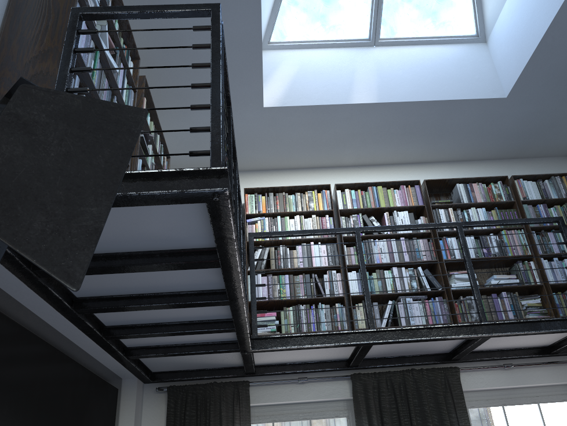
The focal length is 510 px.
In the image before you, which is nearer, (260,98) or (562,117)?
(260,98)

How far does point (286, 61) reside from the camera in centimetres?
481

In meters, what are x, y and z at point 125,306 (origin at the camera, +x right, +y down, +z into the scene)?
(-0.82, 0.48, 2.67)

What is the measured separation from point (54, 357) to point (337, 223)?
114 inches

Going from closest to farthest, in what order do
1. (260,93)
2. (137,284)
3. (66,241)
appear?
(66,241) → (137,284) → (260,93)

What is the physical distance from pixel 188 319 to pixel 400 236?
245cm

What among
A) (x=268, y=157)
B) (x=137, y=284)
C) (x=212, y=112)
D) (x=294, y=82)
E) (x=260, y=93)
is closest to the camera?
(x=212, y=112)

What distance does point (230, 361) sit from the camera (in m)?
4.25

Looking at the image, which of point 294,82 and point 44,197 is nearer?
point 44,197

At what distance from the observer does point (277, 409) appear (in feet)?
14.7

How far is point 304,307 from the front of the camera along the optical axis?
4.52 metres

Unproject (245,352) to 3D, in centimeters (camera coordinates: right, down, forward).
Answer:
(-27, 98, 365)

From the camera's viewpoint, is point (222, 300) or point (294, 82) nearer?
point (222, 300)

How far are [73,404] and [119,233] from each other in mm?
1606

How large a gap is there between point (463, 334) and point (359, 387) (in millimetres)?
1084

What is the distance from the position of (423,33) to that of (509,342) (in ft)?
9.61

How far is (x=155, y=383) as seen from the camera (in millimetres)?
4447

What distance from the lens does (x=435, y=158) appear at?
18.0ft

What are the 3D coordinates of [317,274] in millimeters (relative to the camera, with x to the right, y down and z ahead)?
(317, 575, 4822)

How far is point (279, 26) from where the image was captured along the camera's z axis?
480cm

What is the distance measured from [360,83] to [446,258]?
179 centimetres

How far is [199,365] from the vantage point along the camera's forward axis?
4.30m

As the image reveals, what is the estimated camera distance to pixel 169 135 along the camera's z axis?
15.8 ft
